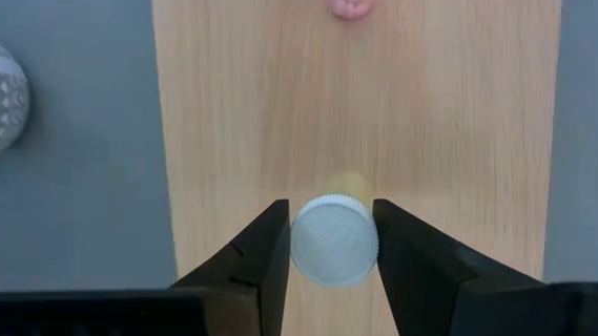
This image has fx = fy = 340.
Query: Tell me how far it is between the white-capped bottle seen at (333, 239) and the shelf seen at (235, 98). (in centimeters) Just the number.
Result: 10.5
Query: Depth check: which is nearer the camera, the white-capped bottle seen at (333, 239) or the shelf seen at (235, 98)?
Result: white-capped bottle
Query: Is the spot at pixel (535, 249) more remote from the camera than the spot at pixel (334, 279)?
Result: yes
